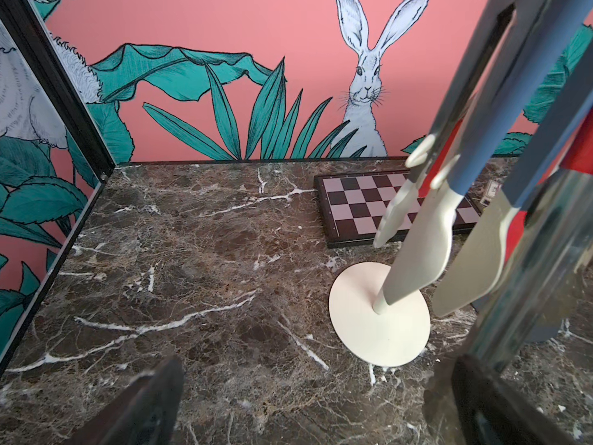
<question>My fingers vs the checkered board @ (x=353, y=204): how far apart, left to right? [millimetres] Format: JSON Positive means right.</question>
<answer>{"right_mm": 68}</answer>
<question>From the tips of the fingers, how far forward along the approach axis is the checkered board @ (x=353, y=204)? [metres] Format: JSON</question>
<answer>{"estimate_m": 0.370}</answer>
